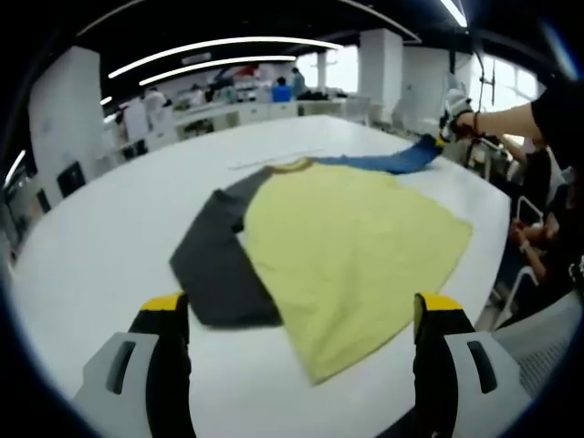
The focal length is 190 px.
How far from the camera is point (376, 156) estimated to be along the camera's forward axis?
53.2 cm

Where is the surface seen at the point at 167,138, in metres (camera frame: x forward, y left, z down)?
(1.633, 1.436, -0.832)

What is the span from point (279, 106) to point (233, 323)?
8.119ft

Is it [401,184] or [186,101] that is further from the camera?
[186,101]

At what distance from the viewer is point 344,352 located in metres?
0.142

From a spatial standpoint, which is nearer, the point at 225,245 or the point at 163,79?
the point at 225,245

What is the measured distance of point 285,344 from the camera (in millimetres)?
154

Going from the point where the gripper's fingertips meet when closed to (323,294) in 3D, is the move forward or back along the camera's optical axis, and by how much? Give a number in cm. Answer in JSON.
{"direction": "forward", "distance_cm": 7.2}

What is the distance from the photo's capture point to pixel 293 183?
389 millimetres

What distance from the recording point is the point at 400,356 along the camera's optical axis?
0.428 feet

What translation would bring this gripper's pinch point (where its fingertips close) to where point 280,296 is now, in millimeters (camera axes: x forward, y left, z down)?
(69, 17, 36)

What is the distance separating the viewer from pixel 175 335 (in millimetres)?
61

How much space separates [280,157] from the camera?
527 millimetres

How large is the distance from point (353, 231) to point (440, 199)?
0.252 meters

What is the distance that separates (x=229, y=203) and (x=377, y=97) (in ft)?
14.468

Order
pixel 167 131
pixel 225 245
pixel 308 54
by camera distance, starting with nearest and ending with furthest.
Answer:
1. pixel 225 245
2. pixel 167 131
3. pixel 308 54

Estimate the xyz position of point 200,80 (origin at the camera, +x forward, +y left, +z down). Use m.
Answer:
(4.286, 3.018, -4.080)

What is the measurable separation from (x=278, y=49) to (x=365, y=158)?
632.5 cm

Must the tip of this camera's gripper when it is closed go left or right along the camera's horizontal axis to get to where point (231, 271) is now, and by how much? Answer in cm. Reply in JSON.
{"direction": "left", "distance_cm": 7.9}

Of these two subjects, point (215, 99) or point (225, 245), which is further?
point (215, 99)

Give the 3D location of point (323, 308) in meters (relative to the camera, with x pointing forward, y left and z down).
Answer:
(0.182, -0.025, 0.097)

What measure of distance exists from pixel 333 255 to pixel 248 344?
0.147 metres

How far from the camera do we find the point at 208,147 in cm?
67.3

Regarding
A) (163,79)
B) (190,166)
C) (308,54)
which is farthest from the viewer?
(308,54)

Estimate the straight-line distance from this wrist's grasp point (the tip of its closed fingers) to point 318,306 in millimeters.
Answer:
78

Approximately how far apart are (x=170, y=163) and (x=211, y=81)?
5913 millimetres

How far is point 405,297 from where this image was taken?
18.2cm
